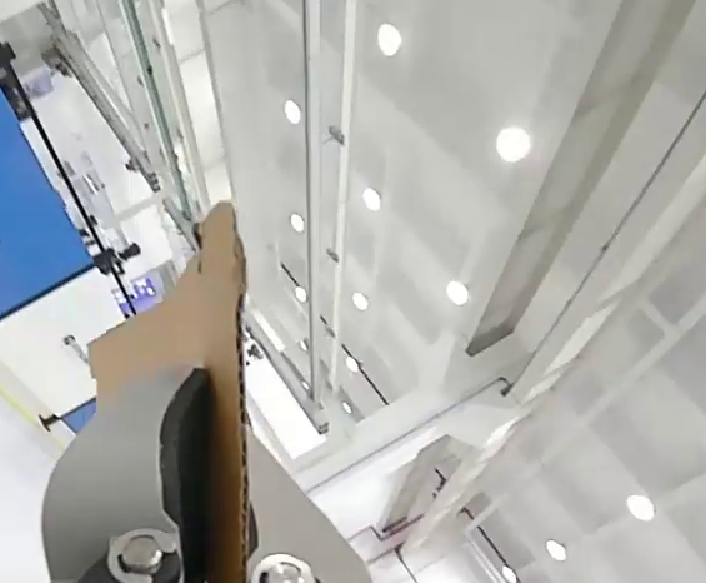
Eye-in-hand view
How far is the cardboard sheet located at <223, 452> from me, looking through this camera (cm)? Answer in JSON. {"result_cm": 10.5}
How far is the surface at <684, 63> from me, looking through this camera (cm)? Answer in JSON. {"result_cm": 586.2}
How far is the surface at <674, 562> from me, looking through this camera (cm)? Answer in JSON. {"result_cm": 670.0}
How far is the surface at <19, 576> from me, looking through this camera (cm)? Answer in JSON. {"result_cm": 234.2}
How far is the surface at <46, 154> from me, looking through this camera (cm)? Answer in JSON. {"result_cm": 299.5}
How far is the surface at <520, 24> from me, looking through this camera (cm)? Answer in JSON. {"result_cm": 572.2}
